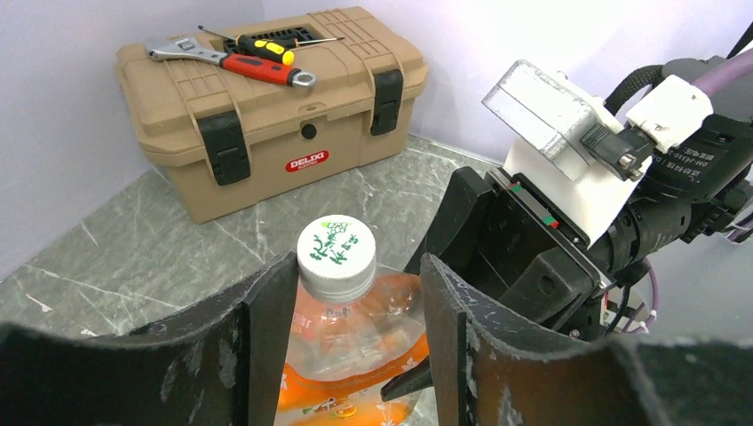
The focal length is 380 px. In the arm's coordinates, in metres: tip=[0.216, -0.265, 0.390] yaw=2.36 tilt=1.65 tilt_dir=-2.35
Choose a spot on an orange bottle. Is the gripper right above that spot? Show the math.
Orange bottle: at (356, 342)
Where the gripper would land: (359, 260)
Gap right in the picture ≈ 0.000 m
Gap up in the picture ≈ -0.016 m
Picture right, in the arm's axes = (cos(yaw), sin(yaw)) = (cos(2.36), sin(2.36)) = (-0.710, 0.704)
Picture up, in the arm's axes = (-sin(yaw), cos(yaw)) = (-0.704, -0.710)
Move = gap right × picture right + gap up × picture up = 0.000 × (-0.710, 0.704) + (-0.016) × (-0.704, -0.710) = (0.011, 0.011) m
Target = tip + move = (0.216, -0.265) + (0.011, 0.011) = (0.227, -0.254) m
Length of the move = √(0.011² + 0.011²) = 0.016 m
Lined up (within 0.02 m)? 0.016 < 0.02, so yes
